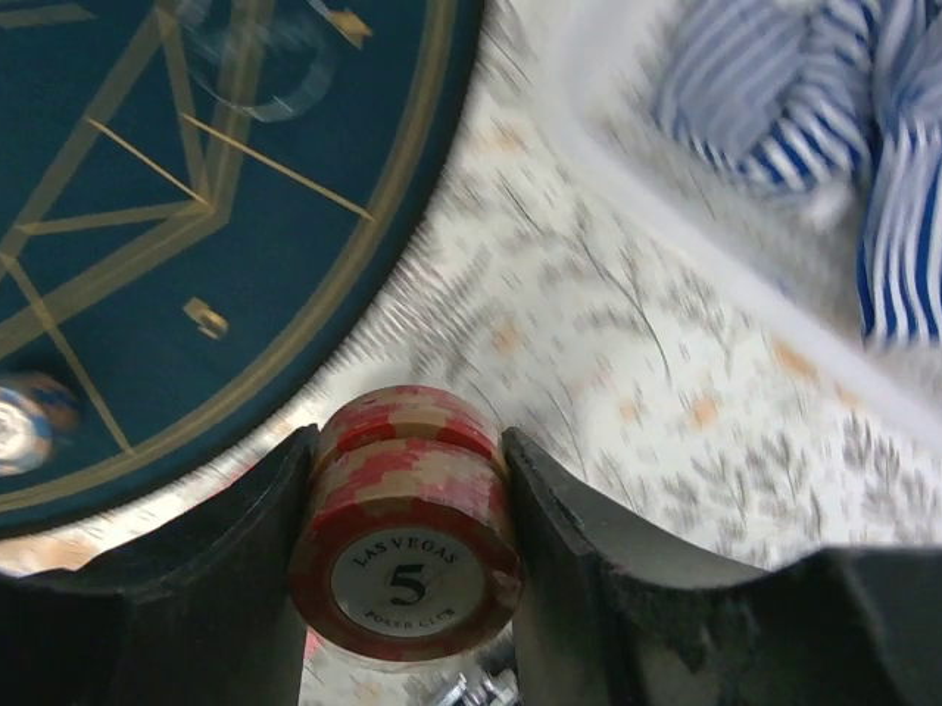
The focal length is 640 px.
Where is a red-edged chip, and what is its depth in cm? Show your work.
Pixel: (405, 562)
Endpoints: (387, 442), (416, 659)
Apparent size = sqrt((416 - 387)**2 + (659 - 442)**2) = 219 px
Physical size ~ 4.0 cm
Depth = focal length * physical size / apparent size = 640 * 4.0 / 219 = 11.7 cm
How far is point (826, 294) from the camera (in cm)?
33.1
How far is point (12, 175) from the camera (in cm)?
28.7
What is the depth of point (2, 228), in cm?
29.2
